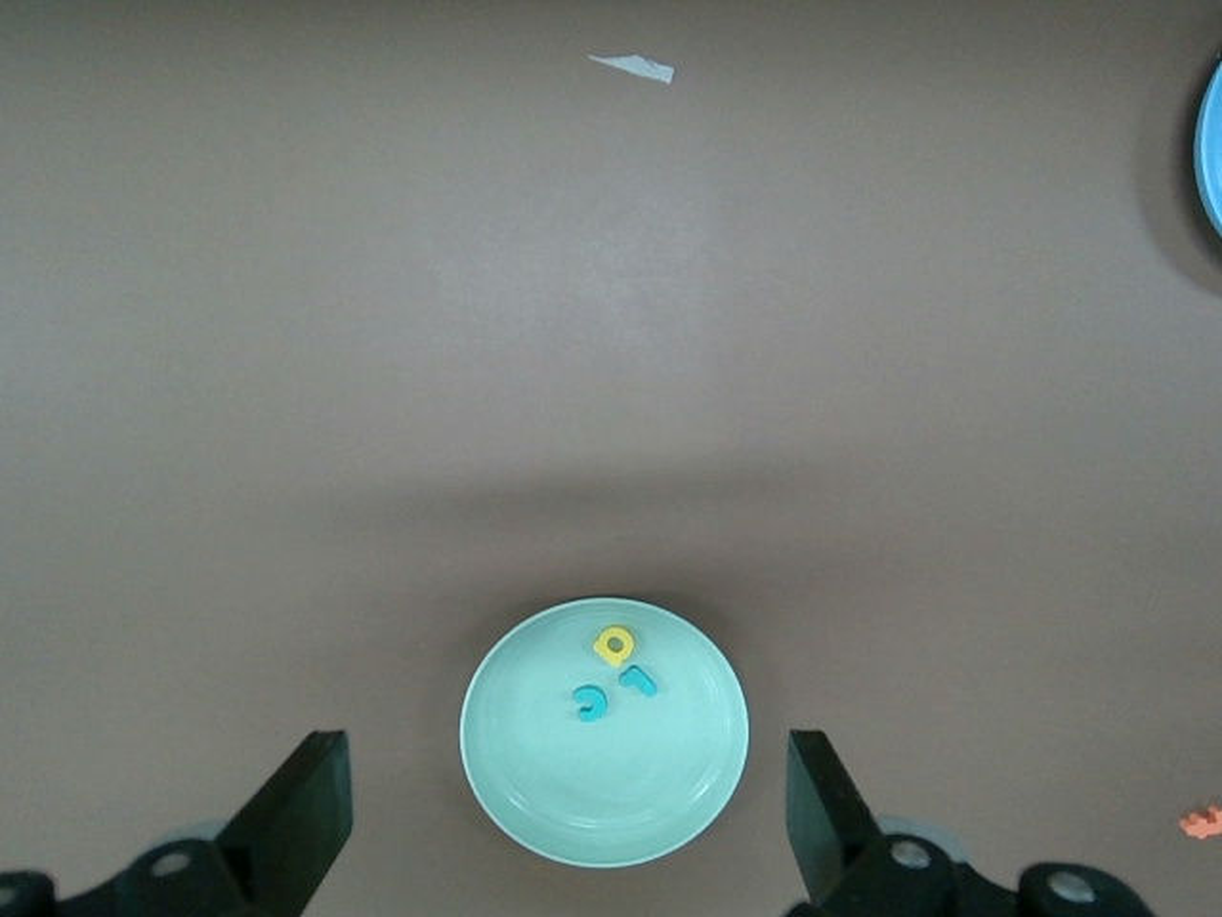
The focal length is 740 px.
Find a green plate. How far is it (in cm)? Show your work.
Pixel: (604, 791)
Edges: (461, 732), (747, 732)
Size in the image = 747 - 461 = 286 px
True size ≈ 19.7 cm
Depth = focal length * true size / size in the image = 740 * 19.7 / 286 = 51.0 cm
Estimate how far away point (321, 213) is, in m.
0.478
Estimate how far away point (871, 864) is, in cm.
10.3
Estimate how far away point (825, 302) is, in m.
0.494
